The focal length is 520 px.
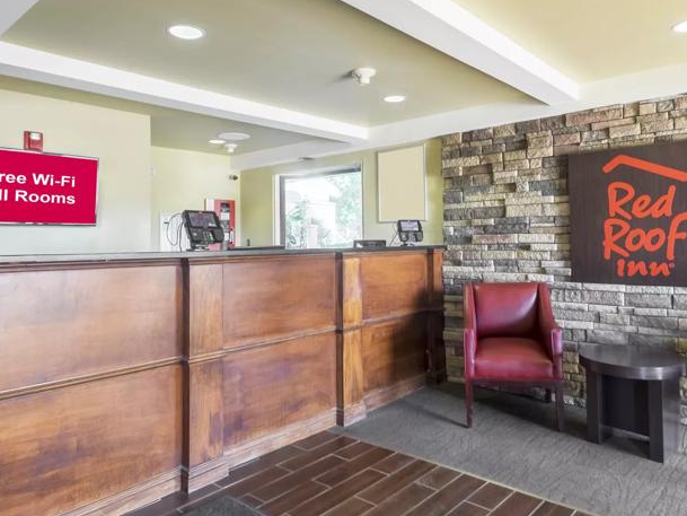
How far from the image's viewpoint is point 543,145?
4.09m

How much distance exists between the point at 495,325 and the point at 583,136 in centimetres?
165

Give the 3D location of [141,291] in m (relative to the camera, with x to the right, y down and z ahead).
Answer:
(-0.99, 0.16, 2.69)

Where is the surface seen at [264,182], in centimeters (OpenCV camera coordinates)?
(-104, -104, 706)

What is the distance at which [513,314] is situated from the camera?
398 cm

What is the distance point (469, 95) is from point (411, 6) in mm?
2013

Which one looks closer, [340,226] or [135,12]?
[135,12]

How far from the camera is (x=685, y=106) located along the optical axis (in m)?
3.36

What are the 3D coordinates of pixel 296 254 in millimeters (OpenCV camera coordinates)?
(-300, -29, 3453)

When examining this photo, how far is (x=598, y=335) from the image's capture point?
3.83 meters

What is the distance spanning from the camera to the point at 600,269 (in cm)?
377

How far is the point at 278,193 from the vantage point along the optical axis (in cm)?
695

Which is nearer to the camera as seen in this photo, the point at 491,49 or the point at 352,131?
the point at 491,49

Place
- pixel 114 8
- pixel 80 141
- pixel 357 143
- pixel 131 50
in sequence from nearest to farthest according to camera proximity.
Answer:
pixel 114 8, pixel 131 50, pixel 80 141, pixel 357 143

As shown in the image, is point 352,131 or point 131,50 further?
point 352,131

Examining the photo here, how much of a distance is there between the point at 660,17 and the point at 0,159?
478 cm

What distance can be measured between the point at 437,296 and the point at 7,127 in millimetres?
3831

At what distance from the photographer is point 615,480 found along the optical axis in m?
2.70

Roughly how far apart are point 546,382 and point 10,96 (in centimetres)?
463

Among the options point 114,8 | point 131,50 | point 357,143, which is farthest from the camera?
point 357,143

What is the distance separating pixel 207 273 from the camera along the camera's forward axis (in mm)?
2875

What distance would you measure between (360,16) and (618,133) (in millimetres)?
2225

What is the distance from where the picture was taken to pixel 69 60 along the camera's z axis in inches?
138
